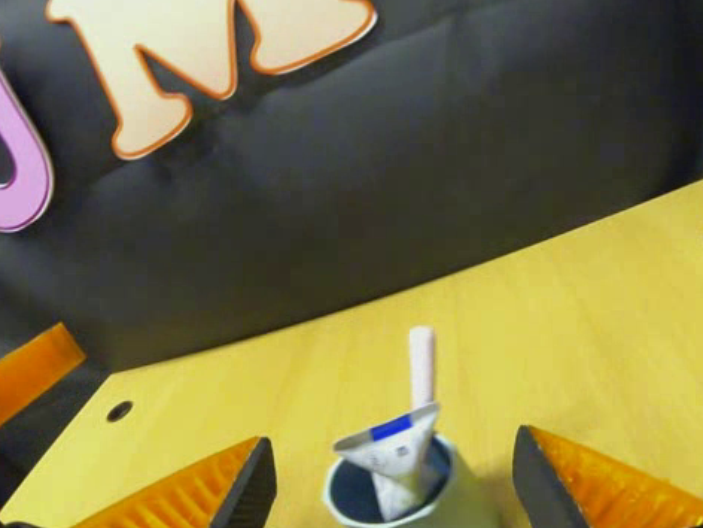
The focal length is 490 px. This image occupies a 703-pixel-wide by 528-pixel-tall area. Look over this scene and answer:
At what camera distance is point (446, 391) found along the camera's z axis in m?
0.403

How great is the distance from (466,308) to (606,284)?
15.7 centimetres

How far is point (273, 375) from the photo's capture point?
22.68 inches

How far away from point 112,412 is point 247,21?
0.683m

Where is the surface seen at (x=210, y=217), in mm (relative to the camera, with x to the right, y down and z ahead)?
(-181, -67, 596)

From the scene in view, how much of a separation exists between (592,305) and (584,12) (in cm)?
37.0

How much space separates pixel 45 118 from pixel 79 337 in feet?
1.395

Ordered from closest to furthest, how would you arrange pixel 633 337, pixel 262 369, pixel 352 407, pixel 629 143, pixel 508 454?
pixel 508 454 → pixel 633 337 → pixel 352 407 → pixel 629 143 → pixel 262 369

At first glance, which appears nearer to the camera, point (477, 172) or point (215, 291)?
point (477, 172)

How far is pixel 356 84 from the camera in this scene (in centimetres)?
50.2

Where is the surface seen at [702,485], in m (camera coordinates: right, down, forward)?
(0.198, 0.150, 0.194)

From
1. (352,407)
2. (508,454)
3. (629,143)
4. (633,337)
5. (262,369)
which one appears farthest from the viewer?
(262,369)

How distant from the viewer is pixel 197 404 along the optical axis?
1.928ft

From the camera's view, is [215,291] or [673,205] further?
[215,291]

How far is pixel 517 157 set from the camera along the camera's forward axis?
521 mm

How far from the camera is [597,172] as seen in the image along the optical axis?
0.516 m

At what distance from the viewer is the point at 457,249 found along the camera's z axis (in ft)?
1.928

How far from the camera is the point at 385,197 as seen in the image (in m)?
0.563

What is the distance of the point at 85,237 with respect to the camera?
63.1cm

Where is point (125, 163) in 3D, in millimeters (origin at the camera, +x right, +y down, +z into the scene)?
(-297, -144, 566)

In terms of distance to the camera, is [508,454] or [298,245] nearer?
[508,454]

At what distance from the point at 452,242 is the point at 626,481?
496mm

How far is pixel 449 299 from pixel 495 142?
21.4 centimetres
